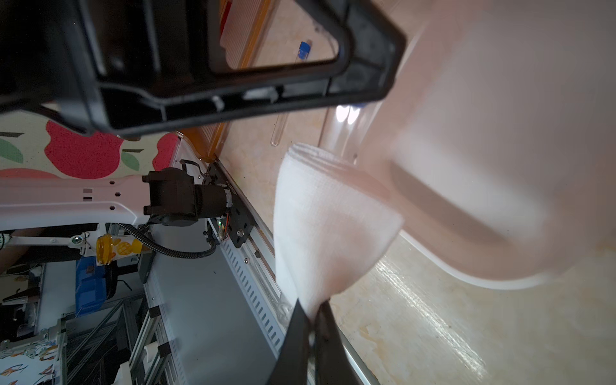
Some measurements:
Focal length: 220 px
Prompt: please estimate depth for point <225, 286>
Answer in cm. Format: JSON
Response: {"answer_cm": 45.5}

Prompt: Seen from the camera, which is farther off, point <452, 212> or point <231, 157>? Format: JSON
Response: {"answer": "point <231, 157>"}

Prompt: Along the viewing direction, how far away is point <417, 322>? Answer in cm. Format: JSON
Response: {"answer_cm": 23.1}

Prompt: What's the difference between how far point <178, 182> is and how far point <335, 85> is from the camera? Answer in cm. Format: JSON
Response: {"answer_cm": 30.2}

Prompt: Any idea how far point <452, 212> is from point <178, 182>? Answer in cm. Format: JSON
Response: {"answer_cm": 39.2}

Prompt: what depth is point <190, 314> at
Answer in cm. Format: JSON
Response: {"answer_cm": 54.1}

